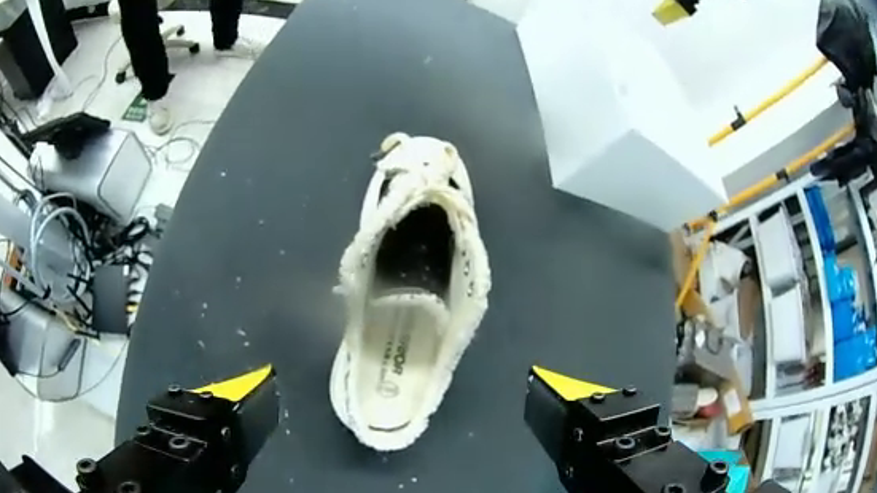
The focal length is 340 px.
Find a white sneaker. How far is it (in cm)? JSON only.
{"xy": [416, 283], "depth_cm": 22.5}
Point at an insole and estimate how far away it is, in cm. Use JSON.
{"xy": [401, 333], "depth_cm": 25.7}
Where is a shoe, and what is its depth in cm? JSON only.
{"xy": [247, 50], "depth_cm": 115.7}
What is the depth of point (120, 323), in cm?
68.3
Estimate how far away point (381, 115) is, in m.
0.346
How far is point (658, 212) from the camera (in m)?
0.408
